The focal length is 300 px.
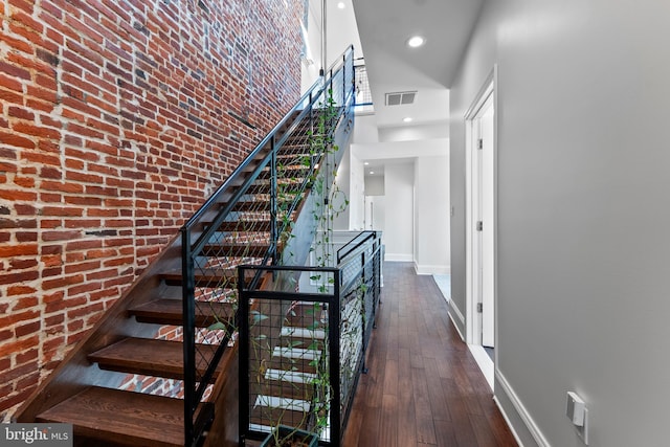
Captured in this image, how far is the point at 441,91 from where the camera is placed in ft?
13.1

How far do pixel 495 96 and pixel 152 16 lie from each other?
2.52 metres

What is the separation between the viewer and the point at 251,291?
1.56 metres

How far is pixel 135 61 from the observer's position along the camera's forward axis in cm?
208

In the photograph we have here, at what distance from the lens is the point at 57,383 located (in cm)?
158

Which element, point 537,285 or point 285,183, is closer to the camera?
point 537,285

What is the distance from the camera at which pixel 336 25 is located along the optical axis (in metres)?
7.78

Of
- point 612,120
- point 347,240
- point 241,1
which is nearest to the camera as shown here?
point 612,120

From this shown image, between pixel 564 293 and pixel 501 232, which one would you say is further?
pixel 501 232

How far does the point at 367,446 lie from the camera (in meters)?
1.63

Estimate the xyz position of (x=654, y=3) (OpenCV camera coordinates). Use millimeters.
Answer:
(845, -581, 795)

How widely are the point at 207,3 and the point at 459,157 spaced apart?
2891 millimetres

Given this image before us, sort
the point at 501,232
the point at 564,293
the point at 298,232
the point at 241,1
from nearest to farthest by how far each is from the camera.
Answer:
1. the point at 564,293
2. the point at 501,232
3. the point at 298,232
4. the point at 241,1

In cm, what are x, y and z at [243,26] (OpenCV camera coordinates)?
(-104, -224, 342)

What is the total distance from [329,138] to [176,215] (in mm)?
1699

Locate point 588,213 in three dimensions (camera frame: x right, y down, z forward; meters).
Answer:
(0.91, -0.04, 1.07)

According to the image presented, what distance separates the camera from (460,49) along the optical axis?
2895 millimetres

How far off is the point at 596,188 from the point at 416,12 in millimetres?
2074

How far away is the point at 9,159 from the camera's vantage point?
1415mm

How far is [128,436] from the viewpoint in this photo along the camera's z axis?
4.67 ft

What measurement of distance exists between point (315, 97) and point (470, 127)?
1.58 meters

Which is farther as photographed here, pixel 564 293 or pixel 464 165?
pixel 464 165

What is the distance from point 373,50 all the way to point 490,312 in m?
2.77
